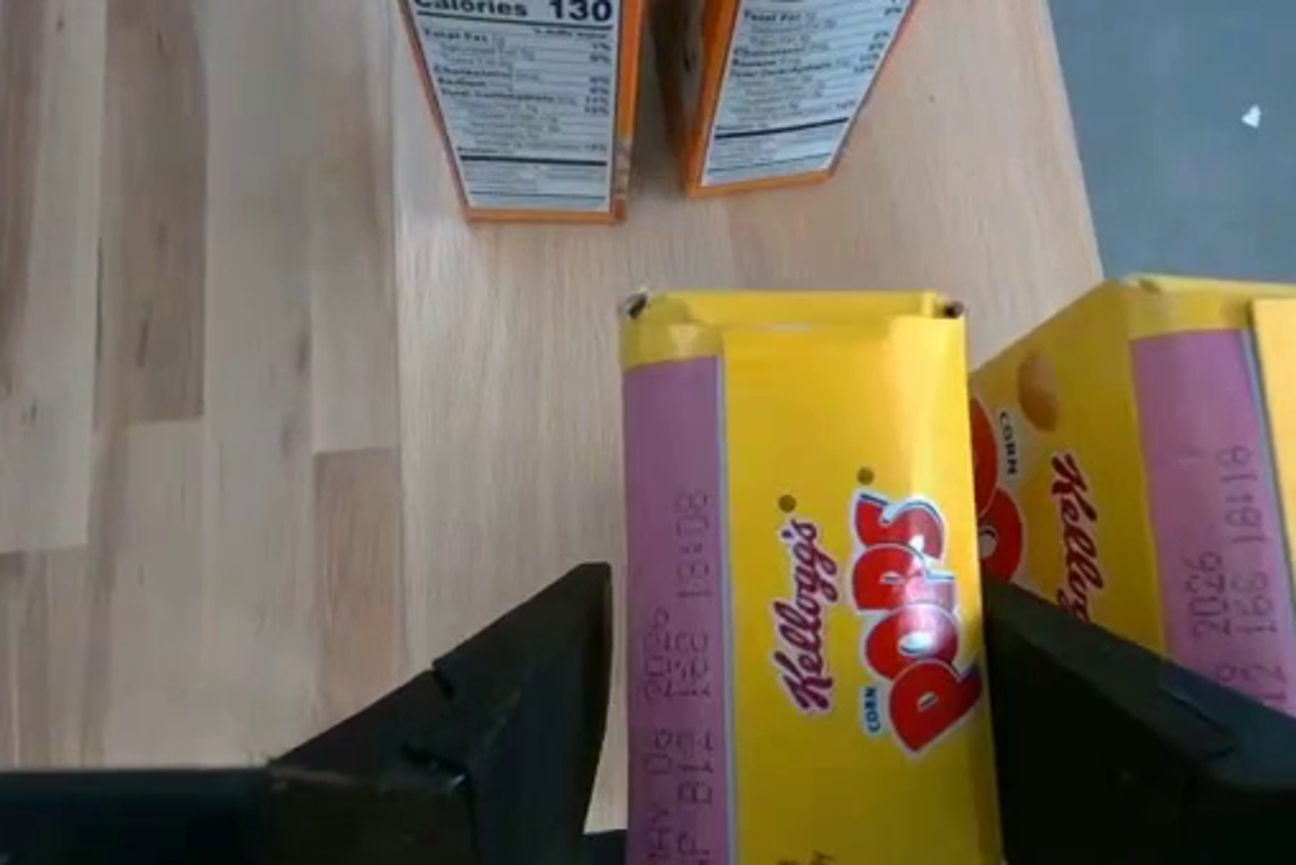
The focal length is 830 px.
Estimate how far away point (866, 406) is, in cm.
8.7
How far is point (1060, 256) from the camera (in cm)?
23.5
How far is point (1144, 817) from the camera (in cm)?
6.3
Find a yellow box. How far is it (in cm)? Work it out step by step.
Pixel: (830, 606)
Edges: (630, 604), (982, 598)
Span in the image = √((982 - 630)² + (604 - 598)²) = 352 px
Real span ≈ 3.8 cm
Depth = focal length × real span / span in the image = 830 × 3.8 / 352 = 9.0 cm
